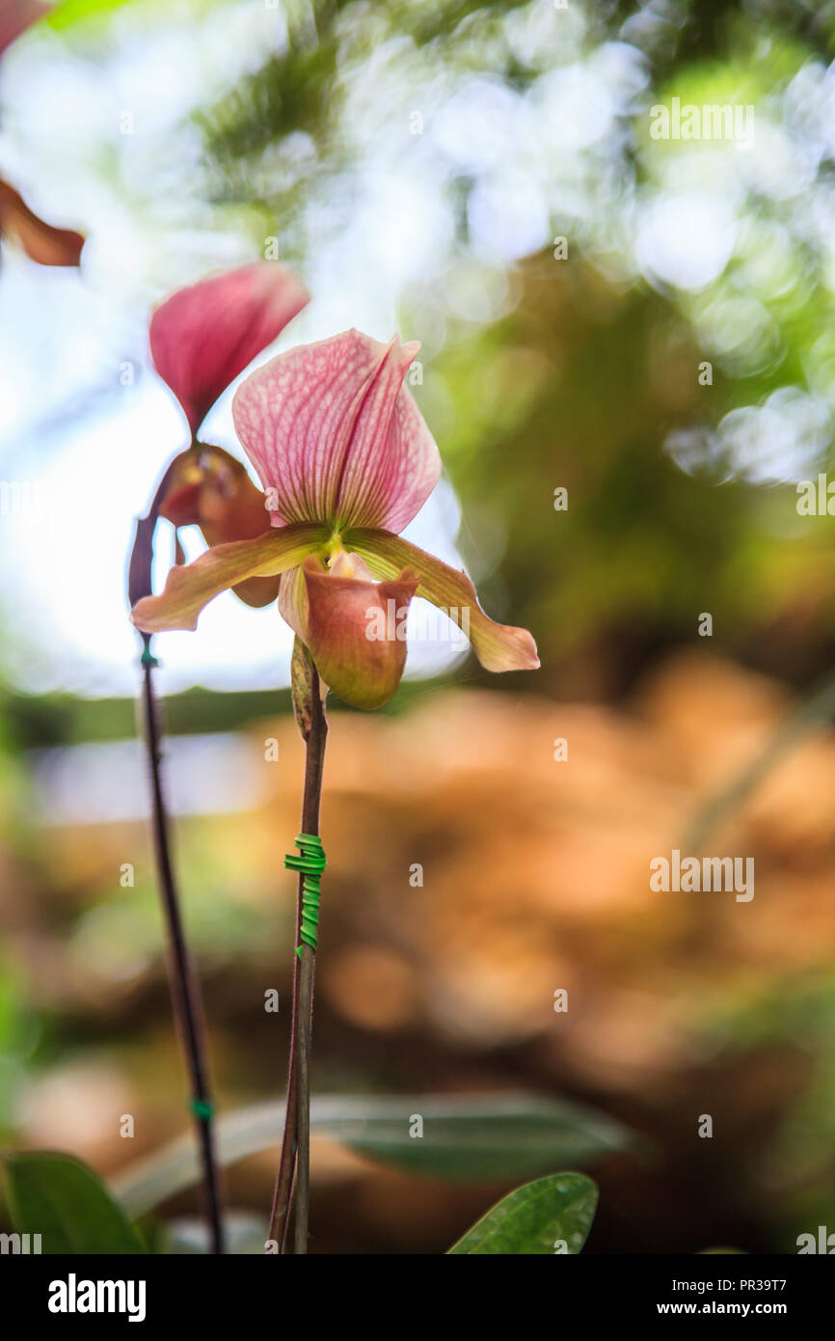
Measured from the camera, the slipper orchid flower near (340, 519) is 227 mm away.
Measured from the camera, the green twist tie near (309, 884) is 216 mm away.
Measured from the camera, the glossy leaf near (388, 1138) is 321 mm away.
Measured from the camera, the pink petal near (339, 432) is 220 mm away.
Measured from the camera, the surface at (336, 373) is 220 mm away.
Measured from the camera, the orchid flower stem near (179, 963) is 260 mm away.
